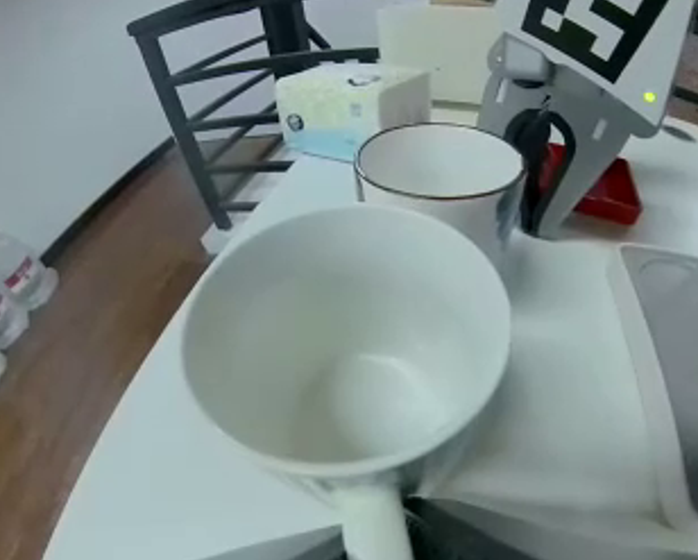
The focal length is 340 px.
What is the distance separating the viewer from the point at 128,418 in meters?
0.171

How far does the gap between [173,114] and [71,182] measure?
1375 millimetres

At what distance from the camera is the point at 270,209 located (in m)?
0.294

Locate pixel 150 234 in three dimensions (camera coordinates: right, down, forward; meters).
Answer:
(-1.023, -0.257, 1.678)

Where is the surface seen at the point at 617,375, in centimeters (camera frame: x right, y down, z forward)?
(15.0, 4.8, 15.3)

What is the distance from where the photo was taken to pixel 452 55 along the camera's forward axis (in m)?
0.397

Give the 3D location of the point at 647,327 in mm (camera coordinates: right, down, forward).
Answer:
(167, 21, 151)

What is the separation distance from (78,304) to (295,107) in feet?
5.339

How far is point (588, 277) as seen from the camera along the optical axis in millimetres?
203

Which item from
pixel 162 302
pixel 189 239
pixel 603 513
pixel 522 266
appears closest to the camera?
pixel 603 513

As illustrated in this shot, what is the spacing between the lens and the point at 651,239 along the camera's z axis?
0.223 metres

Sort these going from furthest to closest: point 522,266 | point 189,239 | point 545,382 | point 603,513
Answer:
point 189,239
point 522,266
point 545,382
point 603,513

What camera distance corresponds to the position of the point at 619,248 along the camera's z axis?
0.643 feet

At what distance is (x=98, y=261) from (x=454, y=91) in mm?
1859

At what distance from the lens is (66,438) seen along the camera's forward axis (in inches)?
36.67

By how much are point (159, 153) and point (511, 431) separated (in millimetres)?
2917

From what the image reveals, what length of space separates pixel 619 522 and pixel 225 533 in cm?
18.2

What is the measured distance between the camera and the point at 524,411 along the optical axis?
0.486 ft

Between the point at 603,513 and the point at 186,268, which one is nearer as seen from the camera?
the point at 603,513

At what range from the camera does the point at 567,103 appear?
16.7 cm

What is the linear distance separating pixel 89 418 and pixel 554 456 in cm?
136.9

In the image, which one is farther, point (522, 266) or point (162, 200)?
point (162, 200)
